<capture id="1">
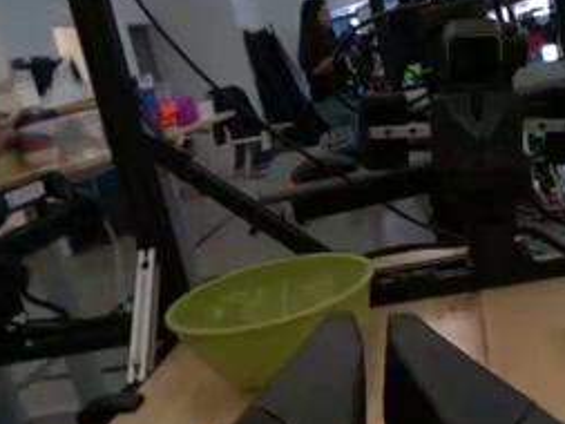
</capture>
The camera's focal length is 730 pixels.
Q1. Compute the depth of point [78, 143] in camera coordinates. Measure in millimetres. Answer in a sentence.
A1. From where the picture was taken, point [78, 143] is about 2261 millimetres away.

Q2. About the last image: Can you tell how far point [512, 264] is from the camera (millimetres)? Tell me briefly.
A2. The image puts point [512, 264] at a depth of 739 millimetres.

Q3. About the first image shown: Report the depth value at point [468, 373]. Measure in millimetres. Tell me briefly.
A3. The image puts point [468, 373] at a depth of 83 millimetres.

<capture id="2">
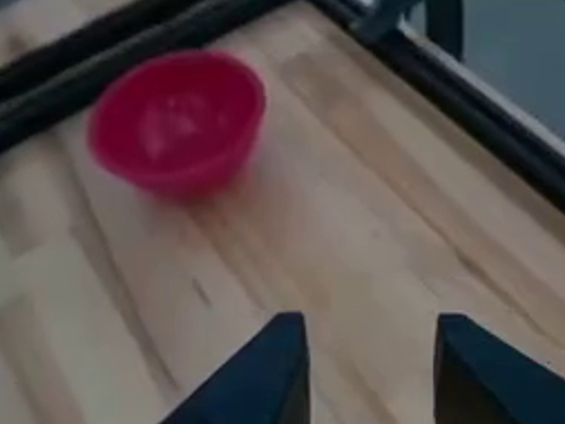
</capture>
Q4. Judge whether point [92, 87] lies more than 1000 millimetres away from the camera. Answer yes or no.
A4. No

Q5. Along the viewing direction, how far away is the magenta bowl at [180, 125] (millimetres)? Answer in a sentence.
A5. The distance from the camera to the magenta bowl at [180, 125] comes out to 502 millimetres.

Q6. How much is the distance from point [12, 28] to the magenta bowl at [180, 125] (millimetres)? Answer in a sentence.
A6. Point [12, 28] and the magenta bowl at [180, 125] sit about 242 millimetres from each other.

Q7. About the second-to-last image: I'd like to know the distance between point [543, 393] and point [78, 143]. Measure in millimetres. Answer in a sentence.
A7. The direct distance between point [543, 393] and point [78, 143] works out to 1956 millimetres.

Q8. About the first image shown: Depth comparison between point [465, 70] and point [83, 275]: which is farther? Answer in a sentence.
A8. Comparing point [83, 275] and point [465, 70], the more distant object is point [83, 275].

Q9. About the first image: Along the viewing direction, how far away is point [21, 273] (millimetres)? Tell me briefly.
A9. Point [21, 273] has a depth from the camera of 868 millimetres.

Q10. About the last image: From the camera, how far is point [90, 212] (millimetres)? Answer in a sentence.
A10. As far as I can tell, point [90, 212] is 495 millimetres from the camera.

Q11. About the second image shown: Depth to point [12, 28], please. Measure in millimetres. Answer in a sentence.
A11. The distance from the camera to point [12, 28] comes out to 643 millimetres.

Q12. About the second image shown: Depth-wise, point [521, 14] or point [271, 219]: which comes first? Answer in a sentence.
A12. Of point [521, 14] and point [271, 219], the shallower in depth is point [271, 219].

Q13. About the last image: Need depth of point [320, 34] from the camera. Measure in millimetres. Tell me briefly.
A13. Point [320, 34] appears at a camera distance of 570 millimetres.

